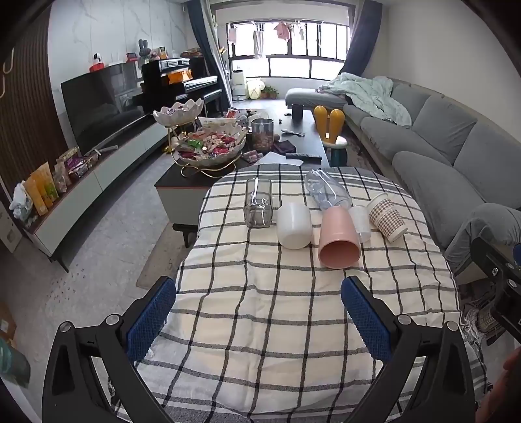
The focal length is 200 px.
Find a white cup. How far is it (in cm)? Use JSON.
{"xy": [293, 216], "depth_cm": 35.1}
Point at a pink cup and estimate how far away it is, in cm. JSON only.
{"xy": [339, 253], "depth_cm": 33.3}
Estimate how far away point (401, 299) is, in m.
0.271
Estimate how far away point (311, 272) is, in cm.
33.3
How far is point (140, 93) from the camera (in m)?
1.776
